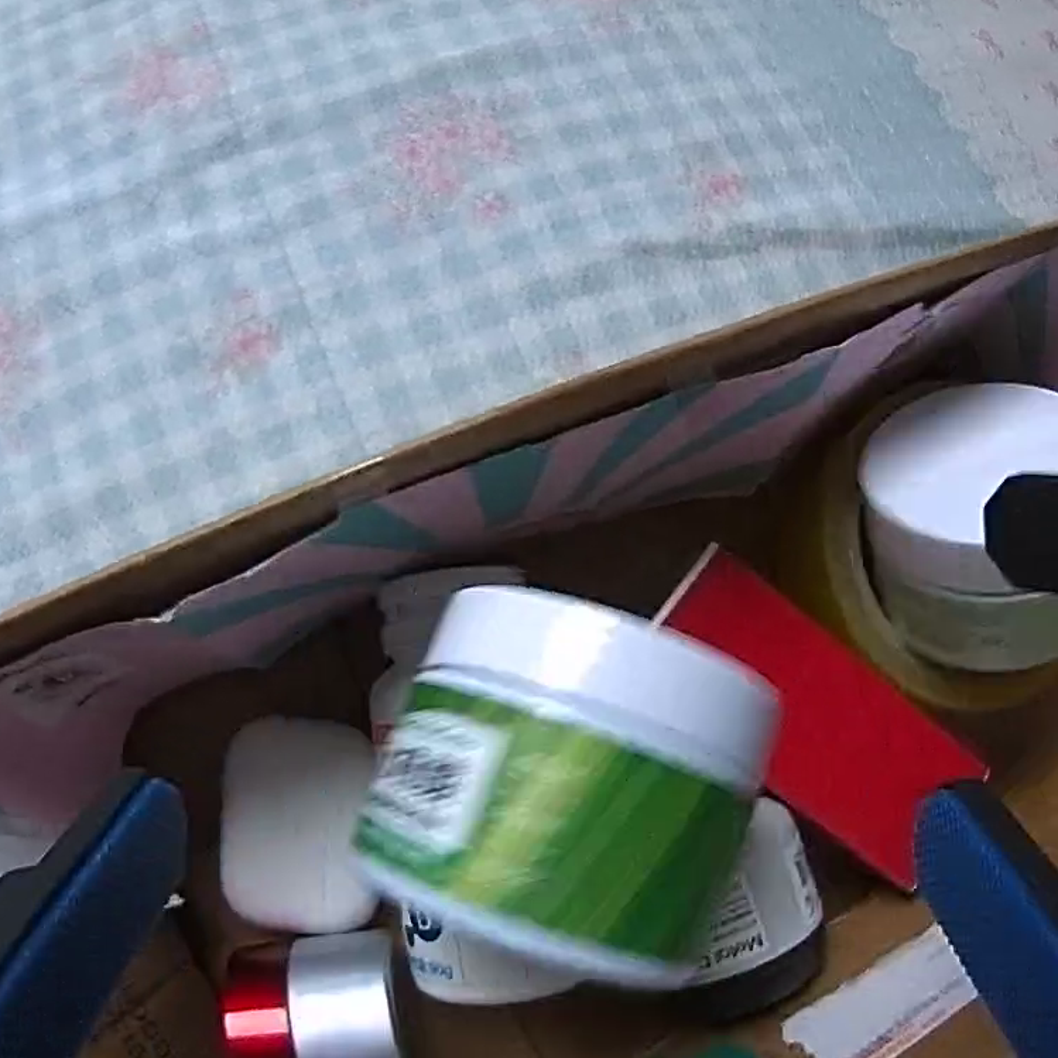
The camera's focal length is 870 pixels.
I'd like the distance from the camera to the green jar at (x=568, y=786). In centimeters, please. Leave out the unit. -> 14.5
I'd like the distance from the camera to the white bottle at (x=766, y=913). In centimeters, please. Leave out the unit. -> 18.2
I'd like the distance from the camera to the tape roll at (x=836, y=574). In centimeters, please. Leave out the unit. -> 21.2
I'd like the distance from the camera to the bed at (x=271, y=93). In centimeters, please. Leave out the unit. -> 25.6
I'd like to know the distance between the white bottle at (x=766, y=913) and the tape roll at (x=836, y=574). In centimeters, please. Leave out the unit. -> 8.5
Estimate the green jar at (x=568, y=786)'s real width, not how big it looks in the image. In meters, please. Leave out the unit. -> 0.071
